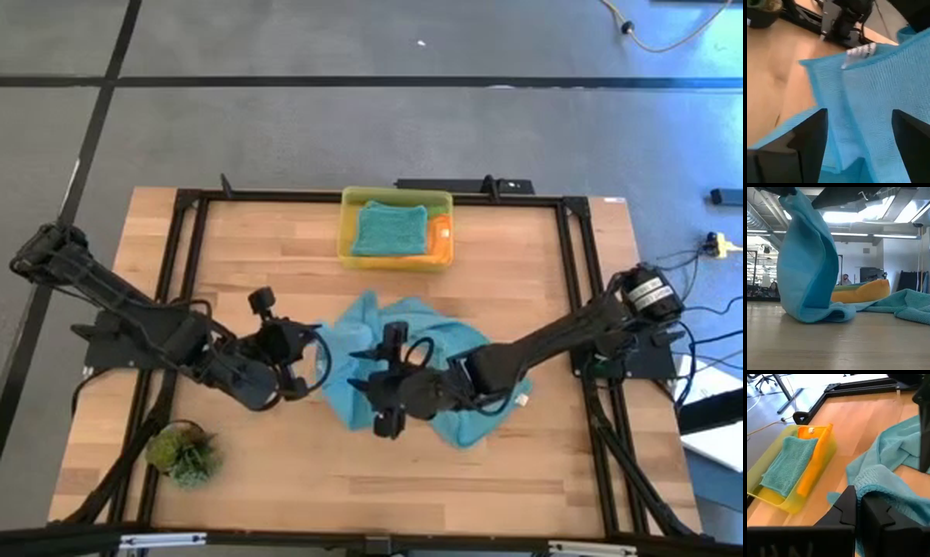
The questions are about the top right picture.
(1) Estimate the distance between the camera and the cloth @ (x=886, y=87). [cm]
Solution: 13.4 centimetres.
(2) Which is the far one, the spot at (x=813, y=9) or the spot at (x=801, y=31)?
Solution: The spot at (x=813, y=9).
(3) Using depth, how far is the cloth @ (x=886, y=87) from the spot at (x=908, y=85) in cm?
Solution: 1.7 centimetres.
